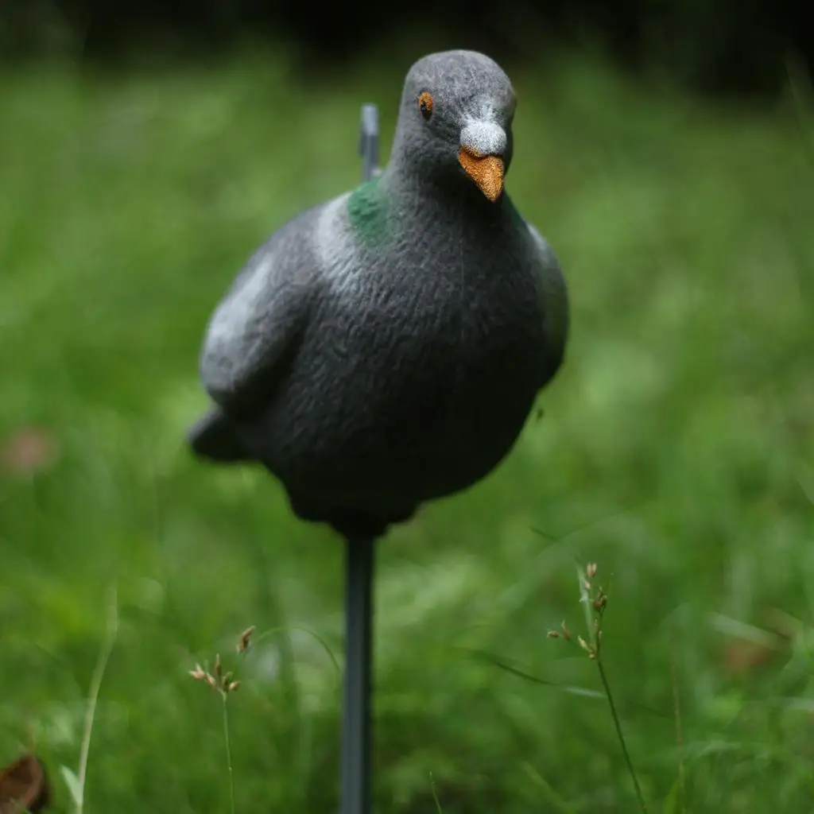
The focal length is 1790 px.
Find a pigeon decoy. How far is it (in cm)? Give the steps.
Location: (393, 319)
Edges: (295, 510), (510, 83)
Apparent span = √((510 − 295)² + (510 − 83)²) = 478 px
Physical span ≈ 18.5 cm
Depth = focal length × physical span ÷ apparent span = 1790 × 18.5 ÷ 478 = 69.3 cm
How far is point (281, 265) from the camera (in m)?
0.708
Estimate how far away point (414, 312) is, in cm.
67.5
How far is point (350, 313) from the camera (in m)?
0.683
